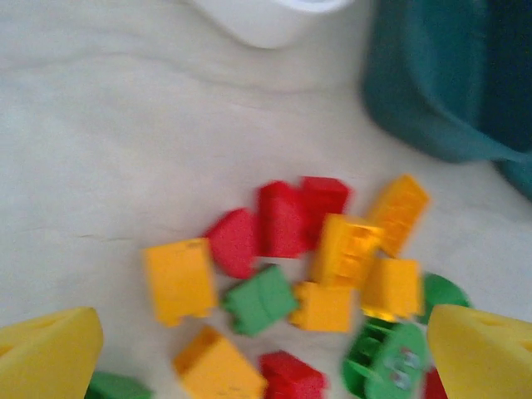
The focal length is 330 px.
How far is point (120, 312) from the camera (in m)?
0.19
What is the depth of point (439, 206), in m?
0.30
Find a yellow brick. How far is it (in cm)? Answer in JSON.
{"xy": [211, 369], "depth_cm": 17.1}
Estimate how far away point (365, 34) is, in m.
0.29
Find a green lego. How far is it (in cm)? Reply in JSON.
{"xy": [263, 299], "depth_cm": 20.4}
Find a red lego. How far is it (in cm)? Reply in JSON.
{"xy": [231, 237], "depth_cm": 18.6}
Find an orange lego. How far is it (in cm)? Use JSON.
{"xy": [178, 266], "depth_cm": 17.2}
